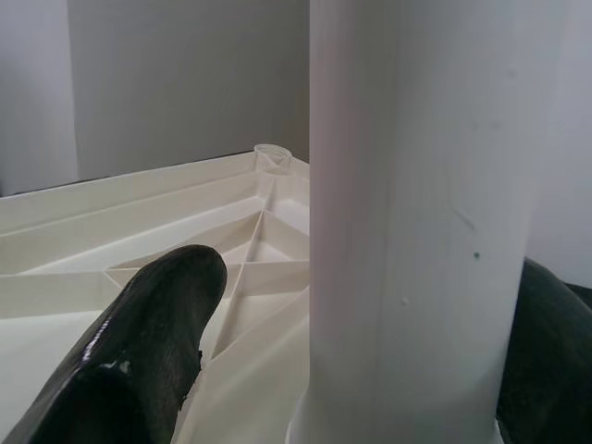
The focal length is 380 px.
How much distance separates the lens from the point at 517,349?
65 millimetres

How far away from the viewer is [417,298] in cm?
5.9

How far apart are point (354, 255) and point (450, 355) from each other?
0.073ft

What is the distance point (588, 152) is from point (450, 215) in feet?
1.449

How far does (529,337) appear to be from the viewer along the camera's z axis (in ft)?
0.205

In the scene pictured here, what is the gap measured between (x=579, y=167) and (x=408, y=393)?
0.444m

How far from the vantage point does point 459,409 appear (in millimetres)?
64

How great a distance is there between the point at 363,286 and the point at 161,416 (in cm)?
4.1

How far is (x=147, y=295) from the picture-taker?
0.067 m

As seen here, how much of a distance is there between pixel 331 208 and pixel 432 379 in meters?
0.033

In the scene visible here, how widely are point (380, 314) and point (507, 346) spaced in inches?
1.01

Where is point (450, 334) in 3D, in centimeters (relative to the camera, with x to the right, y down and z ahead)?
(2.5, 1.9, 6.0)

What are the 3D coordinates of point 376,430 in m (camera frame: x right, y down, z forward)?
(0.014, 0.039, 0.068)

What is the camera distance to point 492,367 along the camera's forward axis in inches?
2.54

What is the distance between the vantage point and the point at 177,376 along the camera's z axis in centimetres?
6.9

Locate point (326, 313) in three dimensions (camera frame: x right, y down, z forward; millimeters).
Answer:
(5, 17, 67)

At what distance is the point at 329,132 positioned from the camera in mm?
62

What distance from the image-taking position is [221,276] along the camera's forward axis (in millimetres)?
95
